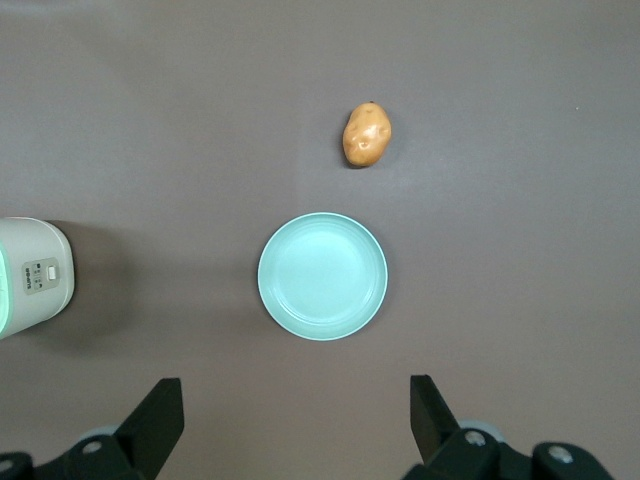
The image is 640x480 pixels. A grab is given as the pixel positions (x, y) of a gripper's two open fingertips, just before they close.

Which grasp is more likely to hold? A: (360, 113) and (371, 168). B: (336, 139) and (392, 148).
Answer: B

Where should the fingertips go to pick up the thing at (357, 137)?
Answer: [[336, 136], [395, 136]]

